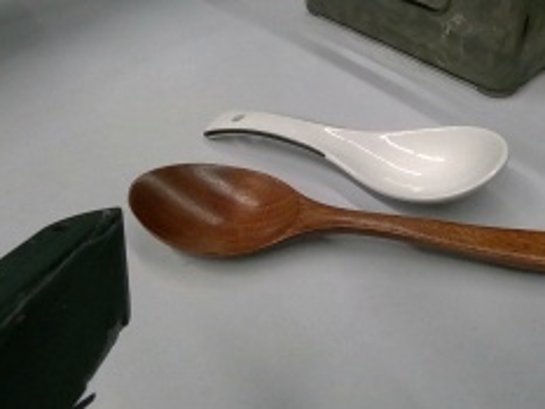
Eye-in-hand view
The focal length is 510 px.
<question>Which is the more distant of the white ceramic spoon at pixel (408,155) and point (101,253)?
Options: the white ceramic spoon at pixel (408,155) | point (101,253)</question>
<answer>the white ceramic spoon at pixel (408,155)</answer>
<question>Which is the more distant of point (326,87) and the wooden spoon at pixel (223,209)?
Options: point (326,87) | the wooden spoon at pixel (223,209)</question>
<answer>point (326,87)</answer>
<question>Which is the more distant of point (417,288) and point (54,260)?
Options: point (54,260) | point (417,288)</question>
<answer>point (417,288)</answer>
<question>Which is the more distant of point (218,82) and point (29,211)?
Options: point (29,211) | point (218,82)</question>
<answer>point (218,82)</answer>
